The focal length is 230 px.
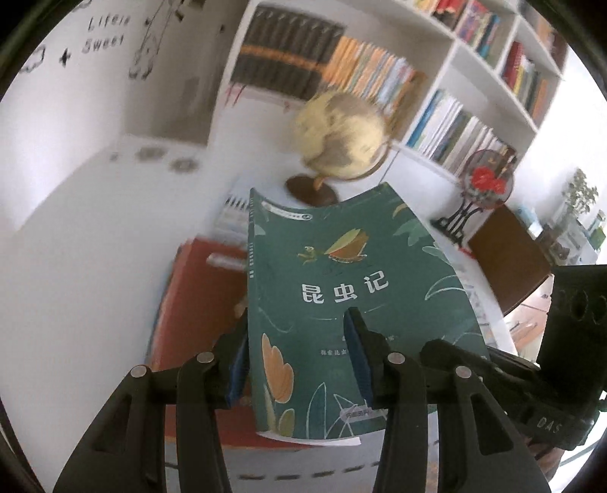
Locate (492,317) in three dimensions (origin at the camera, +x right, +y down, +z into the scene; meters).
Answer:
(0.570, 0.194, 0.499)

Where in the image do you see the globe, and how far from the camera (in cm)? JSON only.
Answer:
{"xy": [337, 140], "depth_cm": 38.1}

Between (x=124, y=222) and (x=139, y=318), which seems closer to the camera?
(x=139, y=318)

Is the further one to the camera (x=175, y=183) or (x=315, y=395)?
(x=175, y=183)

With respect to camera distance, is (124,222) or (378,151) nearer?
(124,222)

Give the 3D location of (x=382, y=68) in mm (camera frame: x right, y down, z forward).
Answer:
(216, -489, 445)

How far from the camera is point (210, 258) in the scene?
246 mm

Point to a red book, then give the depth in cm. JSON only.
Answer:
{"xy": [197, 303], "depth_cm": 20.6}

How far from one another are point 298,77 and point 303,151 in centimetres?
22.4

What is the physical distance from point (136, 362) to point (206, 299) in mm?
124

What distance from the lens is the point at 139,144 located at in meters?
0.48

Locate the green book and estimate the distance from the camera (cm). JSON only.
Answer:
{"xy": [341, 303], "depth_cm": 15.4}

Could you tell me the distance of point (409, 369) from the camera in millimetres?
67

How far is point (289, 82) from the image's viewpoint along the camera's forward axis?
460mm

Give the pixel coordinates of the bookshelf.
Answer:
(451, 76)

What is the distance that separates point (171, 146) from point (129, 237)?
1.160 ft

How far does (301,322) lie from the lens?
14.1 cm

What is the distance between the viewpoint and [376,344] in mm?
84

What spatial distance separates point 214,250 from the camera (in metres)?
0.26

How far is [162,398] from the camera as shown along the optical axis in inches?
2.44

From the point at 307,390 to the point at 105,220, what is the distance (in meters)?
0.41
